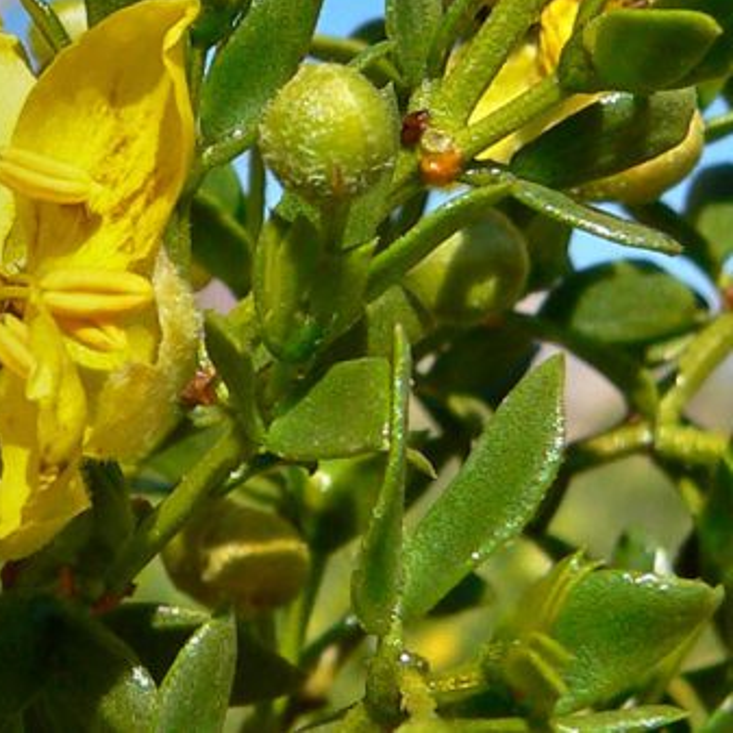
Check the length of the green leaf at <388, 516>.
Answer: 0.4 inches
